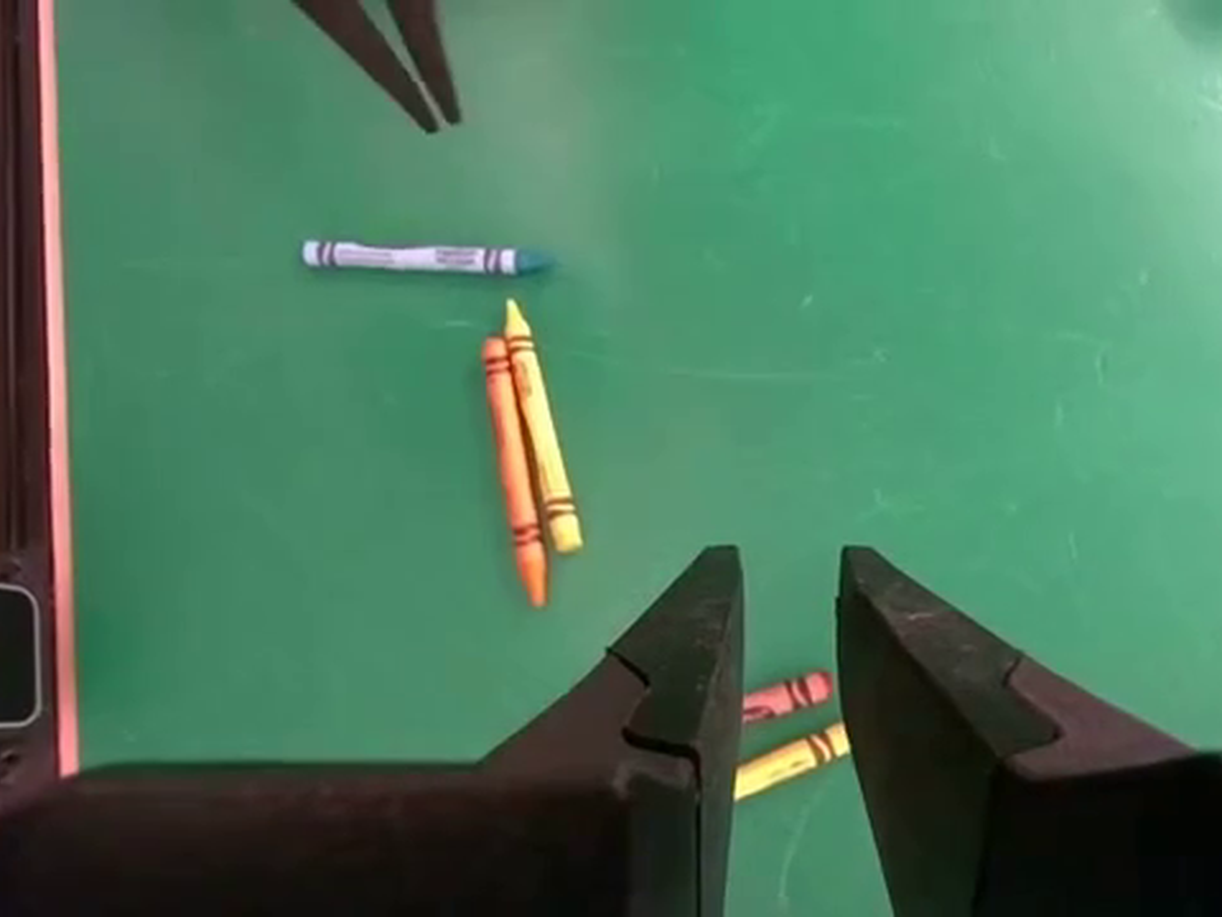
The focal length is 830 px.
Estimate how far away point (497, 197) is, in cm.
31.1
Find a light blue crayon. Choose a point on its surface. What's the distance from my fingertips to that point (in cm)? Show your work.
Where the fingertips would meet: pixel (805, 593), depth ≈ 10.9 cm
Light blue crayon: pixel (421, 255), depth ≈ 29.8 cm
Forward = object depth − fingertip depth = 29.8 − 10.9 = 18.9 cm
Right of the fingertips ≈ -12.0 cm
Down from the fingertips ≈ -8.9 cm
Distance = √(forward² + right² + down²) = √(18.9² + (-12.0)² + (-8.9)²) = 24.1 cm
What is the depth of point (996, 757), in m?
0.06
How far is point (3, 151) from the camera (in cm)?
31.8
